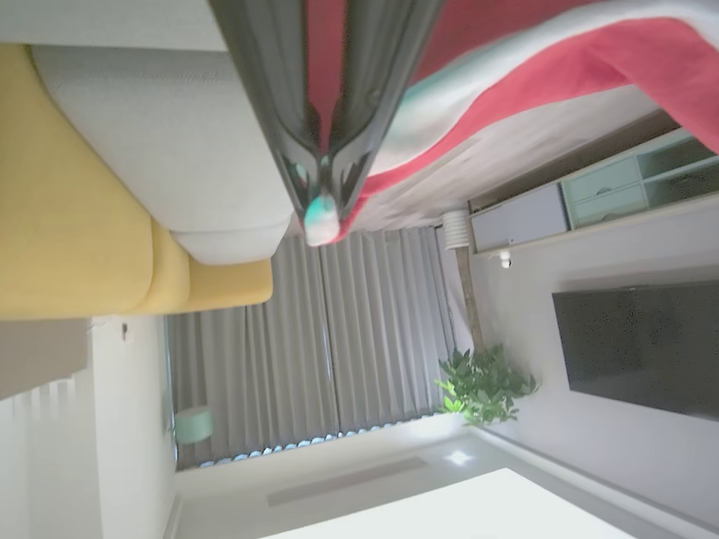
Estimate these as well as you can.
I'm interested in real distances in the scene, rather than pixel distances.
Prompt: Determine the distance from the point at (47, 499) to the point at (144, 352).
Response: Around 3.7 ft

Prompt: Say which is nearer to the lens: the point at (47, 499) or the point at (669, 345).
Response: The point at (47, 499)

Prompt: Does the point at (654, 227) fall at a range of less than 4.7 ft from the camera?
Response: Nope

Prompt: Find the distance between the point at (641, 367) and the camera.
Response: Around 7.7 ft

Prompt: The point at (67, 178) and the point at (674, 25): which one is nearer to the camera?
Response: The point at (674, 25)

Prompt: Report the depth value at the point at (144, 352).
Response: Around 8.1 ft

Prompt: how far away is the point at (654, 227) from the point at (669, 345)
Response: Around 2.2 ft

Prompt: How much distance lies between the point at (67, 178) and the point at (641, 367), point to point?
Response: Around 9.6 ft

